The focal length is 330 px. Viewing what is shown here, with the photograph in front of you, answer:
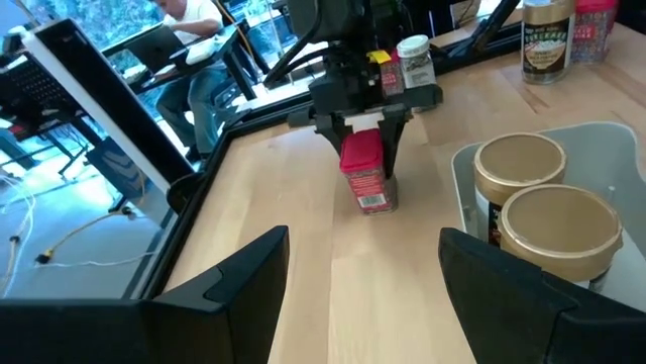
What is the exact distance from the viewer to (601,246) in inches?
6.70

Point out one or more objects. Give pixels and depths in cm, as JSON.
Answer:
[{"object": "small red spice box", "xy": [364, 173], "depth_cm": 35.4}]

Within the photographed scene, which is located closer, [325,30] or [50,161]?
[325,30]

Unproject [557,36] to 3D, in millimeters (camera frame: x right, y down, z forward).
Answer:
(301, -193, 419)

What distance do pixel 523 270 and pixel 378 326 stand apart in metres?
0.249

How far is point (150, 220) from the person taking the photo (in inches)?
91.72

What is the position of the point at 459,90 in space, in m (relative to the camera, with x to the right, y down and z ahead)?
(0.217, -0.154, 0.528)

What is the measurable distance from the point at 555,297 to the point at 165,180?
1474mm

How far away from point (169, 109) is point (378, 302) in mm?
2545

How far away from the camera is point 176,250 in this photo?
0.479m

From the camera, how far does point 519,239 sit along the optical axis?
0.190 metres

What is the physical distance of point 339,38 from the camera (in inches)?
11.86

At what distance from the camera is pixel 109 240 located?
233.1cm

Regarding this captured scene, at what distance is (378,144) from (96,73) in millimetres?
1148

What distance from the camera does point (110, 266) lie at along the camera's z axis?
6.830ft

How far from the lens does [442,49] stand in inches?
23.96

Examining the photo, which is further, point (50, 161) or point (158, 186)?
point (50, 161)

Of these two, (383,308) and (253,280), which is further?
(383,308)
